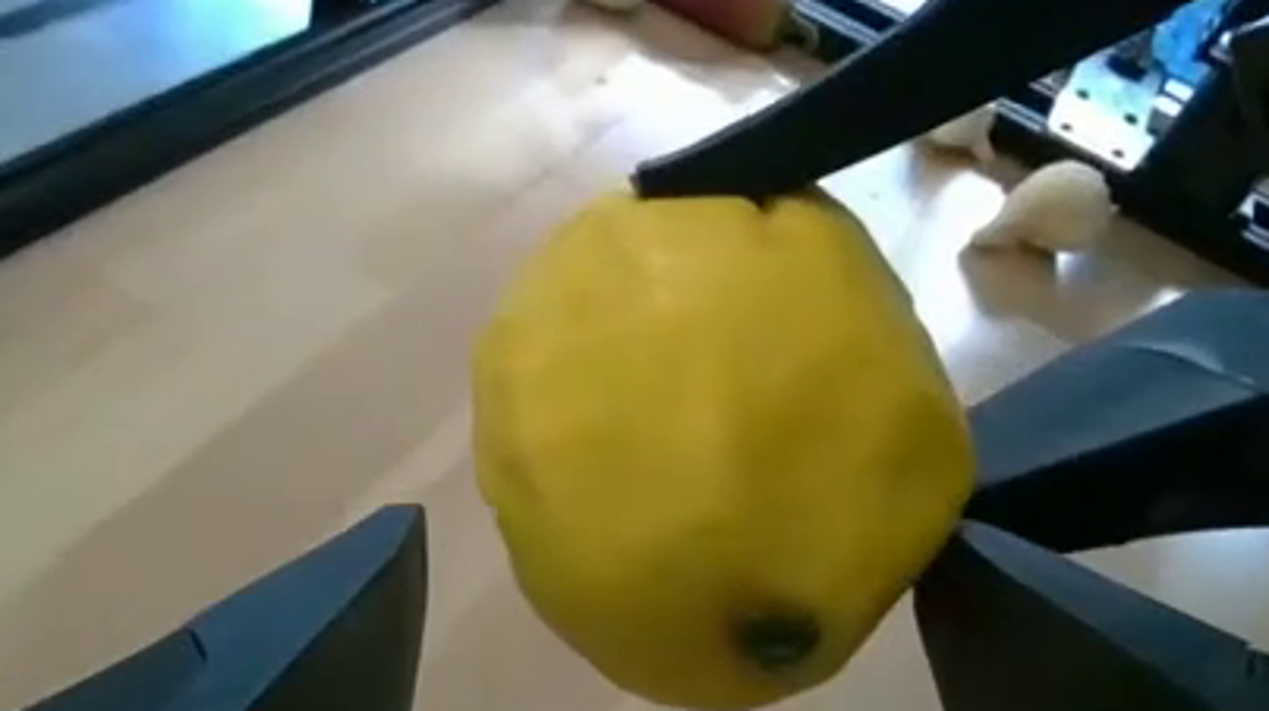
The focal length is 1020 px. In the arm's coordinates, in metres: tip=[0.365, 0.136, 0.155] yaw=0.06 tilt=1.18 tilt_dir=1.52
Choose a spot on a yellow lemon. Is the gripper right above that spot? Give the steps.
Yellow lemon: at (722, 445)
Where the gripper would land: (651, 555)
Error right in the image ≈ -0.002 m
Error up in the image ≈ -0.007 m, after correcting for the viewing angle (in raw pixels, the point is above the landing spot)
Image right, in the arm's axes = (cos(yaw), sin(yaw)) = (cos(0.06), sin(0.06)) = (0.998, 0.060)
Image up, in the arm's axes = (-sin(yaw), cos(yaw)) = (-0.060, 0.998)
Move = error right × image right + error up × image up = -0.002 × (0.998, 0.060) + (-0.007) × (-0.060, 0.998) = (-0.002, -0.007) m
Goal = tip + move = (0.365, 0.136) + (-0.002, -0.007) = (0.363, 0.129) m
Length of the move = √((-0.002)² + (-0.007)²) = 0.007 m
Lined up (within 0.02 m)? 0.007 < 0.02, so yes
